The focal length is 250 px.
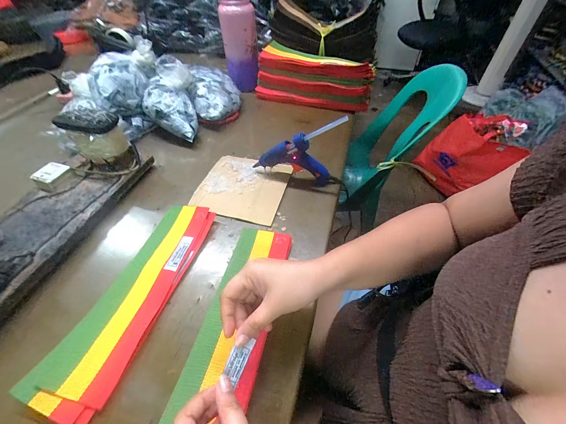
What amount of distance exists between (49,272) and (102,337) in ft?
0.460

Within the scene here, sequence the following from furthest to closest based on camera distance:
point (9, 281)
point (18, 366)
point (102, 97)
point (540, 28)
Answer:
point (540, 28) → point (102, 97) → point (9, 281) → point (18, 366)

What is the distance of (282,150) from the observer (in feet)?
1.466

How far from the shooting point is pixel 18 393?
10.34 inches

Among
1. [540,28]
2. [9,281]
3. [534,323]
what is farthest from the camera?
[540,28]

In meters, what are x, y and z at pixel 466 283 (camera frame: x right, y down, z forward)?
(0.149, 0.058, 0.204)

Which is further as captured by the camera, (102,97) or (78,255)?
(102,97)

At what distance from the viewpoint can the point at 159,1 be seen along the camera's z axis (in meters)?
0.898

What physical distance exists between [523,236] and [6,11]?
2173 millimetres

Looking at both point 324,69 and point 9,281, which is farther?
point 324,69

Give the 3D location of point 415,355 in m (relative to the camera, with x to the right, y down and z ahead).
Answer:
(0.138, 0.150, 0.263)

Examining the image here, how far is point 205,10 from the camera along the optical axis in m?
0.867

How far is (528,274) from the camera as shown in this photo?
166 mm

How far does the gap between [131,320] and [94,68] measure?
1.844 feet

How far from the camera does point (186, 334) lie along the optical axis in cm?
31.6

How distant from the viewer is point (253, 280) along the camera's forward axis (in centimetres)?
25.8

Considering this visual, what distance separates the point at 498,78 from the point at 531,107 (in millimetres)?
336

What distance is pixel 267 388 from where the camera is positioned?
0.914ft

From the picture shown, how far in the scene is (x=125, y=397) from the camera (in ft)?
0.903

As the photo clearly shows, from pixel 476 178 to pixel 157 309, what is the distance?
5.187ft

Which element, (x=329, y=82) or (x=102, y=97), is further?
(x=329, y=82)

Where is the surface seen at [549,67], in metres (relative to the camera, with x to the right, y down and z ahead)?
(1.411, -0.765, 1.324)

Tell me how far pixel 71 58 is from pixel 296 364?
4.535 feet
